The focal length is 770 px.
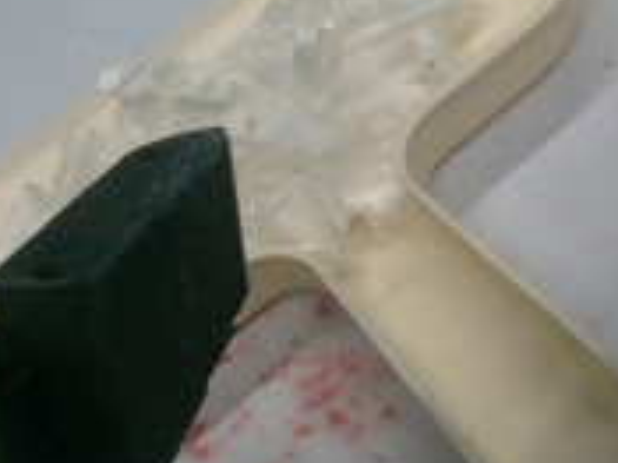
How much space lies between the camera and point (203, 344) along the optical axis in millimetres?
94

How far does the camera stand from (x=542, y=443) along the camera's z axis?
0.425 ft

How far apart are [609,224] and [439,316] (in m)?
0.039

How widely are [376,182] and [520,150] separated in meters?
0.033

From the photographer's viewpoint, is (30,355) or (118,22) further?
(118,22)

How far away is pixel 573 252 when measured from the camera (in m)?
0.145

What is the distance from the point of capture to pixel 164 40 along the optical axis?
23.5 cm

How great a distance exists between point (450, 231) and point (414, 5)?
0.183ft

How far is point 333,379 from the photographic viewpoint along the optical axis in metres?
0.155

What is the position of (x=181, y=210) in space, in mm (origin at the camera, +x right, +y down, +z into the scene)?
(-13, -2, 88)

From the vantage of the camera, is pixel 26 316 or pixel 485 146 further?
pixel 485 146

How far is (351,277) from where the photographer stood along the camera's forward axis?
16.2 cm

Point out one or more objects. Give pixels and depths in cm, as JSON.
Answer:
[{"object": "dustpan", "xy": [312, 157], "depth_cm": 15.9}]

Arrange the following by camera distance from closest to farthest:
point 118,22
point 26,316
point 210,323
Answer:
point 26,316 < point 210,323 < point 118,22

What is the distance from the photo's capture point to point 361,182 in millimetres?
161

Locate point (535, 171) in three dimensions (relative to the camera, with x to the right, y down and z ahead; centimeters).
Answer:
(4.8, -1.3, 15.9)

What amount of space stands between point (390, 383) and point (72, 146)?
96 mm

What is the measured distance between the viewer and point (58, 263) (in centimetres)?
7.6
